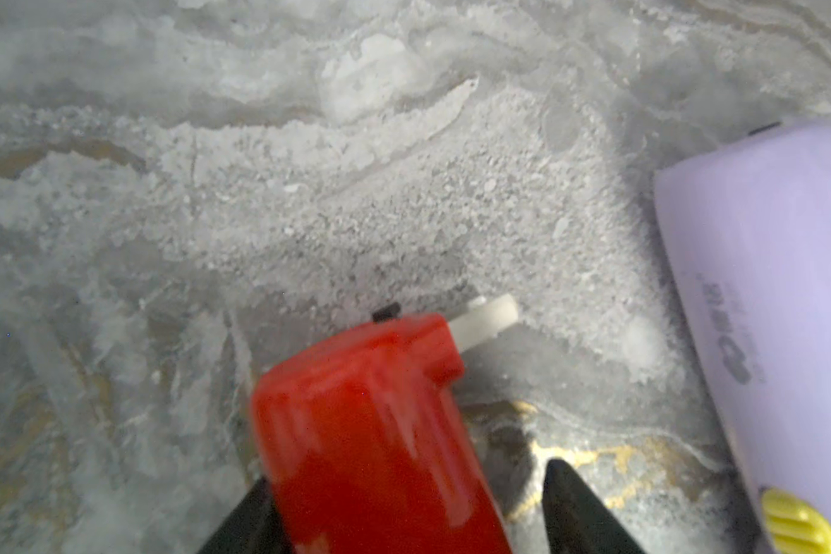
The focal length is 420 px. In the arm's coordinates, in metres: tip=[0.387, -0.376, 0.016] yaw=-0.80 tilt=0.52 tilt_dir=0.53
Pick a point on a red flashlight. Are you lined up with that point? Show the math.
Red flashlight: at (366, 451)
Where the gripper would land: (424, 485)
Gap right in the image: about -0.012 m
Gap up in the image: about 0.016 m
Image right, in the arm's axes = (cos(yaw), sin(yaw)) = (cos(-0.80), sin(-0.80)) = (0.697, -0.717)
Image up, in the arm's axes = (-sin(yaw), cos(yaw)) = (0.717, 0.697)
Move = gap right * image right + gap up * image up = -0.012 * (0.697, -0.717) + 0.016 * (0.717, 0.697) = (0.003, 0.020) m
Goal = tip + move = (0.387, -0.376) + (0.003, 0.020) = (0.390, -0.356) m
Length of the move = sqrt(0.003^2 + 0.020^2) = 0.02022 m
Lined up (within 0.02 m)? 0.02022 >= 0.02, so no
